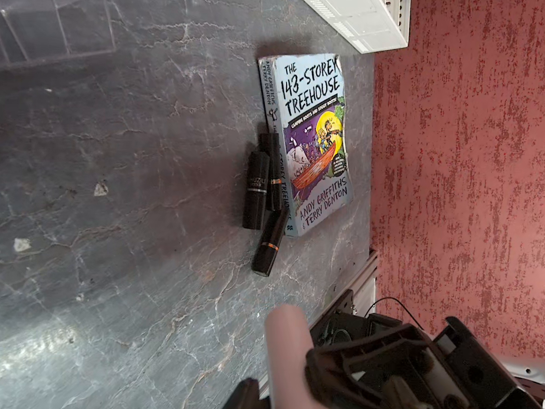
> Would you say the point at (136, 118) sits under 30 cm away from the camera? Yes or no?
Yes
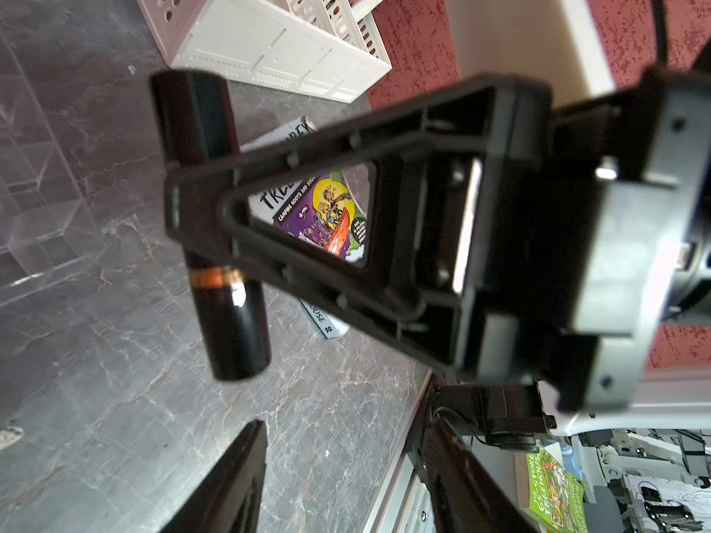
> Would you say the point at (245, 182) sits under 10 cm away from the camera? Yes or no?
Yes
